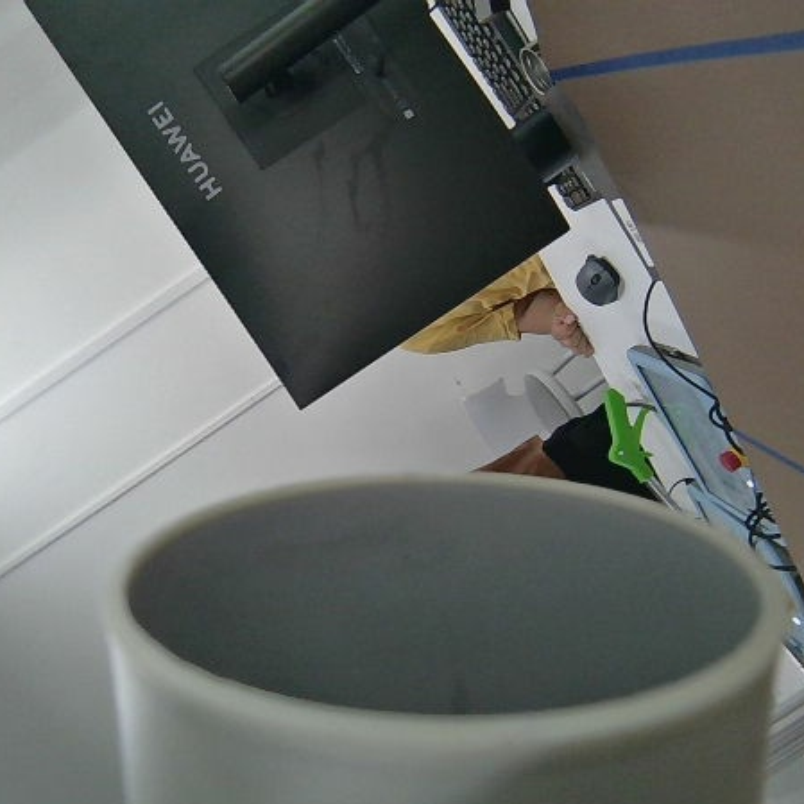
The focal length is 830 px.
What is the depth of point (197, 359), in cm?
267.0
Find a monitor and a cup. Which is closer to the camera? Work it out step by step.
Monitor: at (344, 183), depth: about 78.9 cm
Cup: at (477, 667), depth: about 12.8 cm
Depths: 12.8 < 78.9
Closer: cup
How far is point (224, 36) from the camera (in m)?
0.792
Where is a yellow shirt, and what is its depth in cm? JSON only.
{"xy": [484, 317], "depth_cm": 181.3}
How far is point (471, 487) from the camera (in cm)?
12.5
